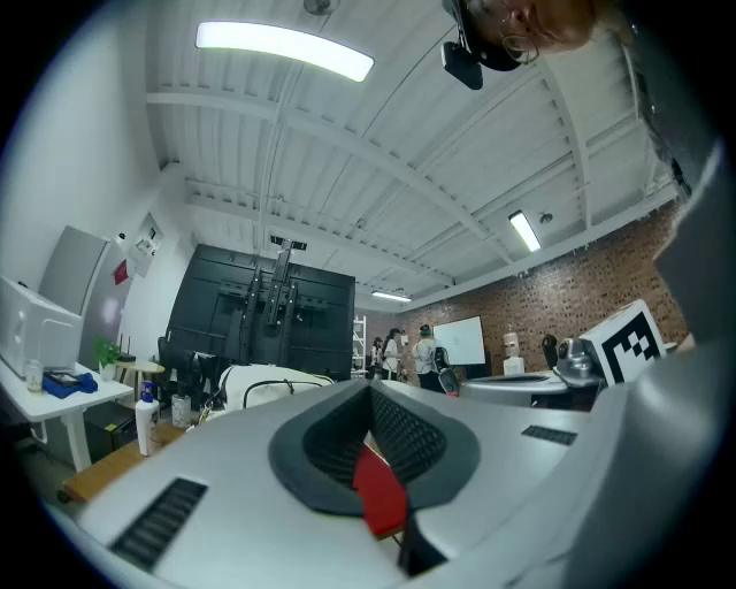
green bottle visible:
0.
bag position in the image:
(270, 382)
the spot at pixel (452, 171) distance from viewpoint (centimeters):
172
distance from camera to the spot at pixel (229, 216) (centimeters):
202
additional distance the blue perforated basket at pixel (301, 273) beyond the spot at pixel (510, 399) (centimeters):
Can't see any blue perforated basket.
